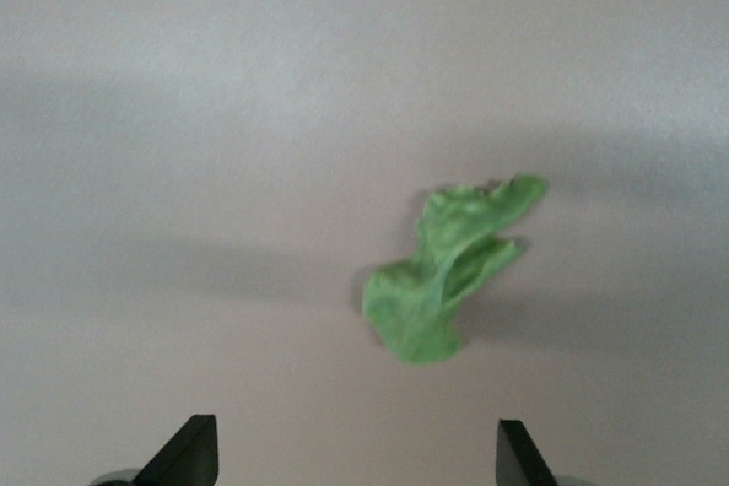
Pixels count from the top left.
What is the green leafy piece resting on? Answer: It is resting on a smooth grey surface.
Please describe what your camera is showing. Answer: A single piece of green, lettuce-like leaf rests on a smooth grey surface, with two dark gripper fingertips visible along the bottom edge.
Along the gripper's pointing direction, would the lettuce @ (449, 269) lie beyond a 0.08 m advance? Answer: Yes.
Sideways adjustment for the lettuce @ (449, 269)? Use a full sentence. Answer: The horizontal offset in the image from the tool tip to the lettuce @ (449, 269) is 0.044 m to the right.
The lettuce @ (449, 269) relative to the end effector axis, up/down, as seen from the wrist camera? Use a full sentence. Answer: From the hand camera's perspective, the lettuce @ (449, 269) is offset from the gripper centerline by 0.050 m up.
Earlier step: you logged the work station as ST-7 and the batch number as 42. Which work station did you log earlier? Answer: Station ST-7
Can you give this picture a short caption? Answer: A crumpled green leaf lies on a plain grey surface.
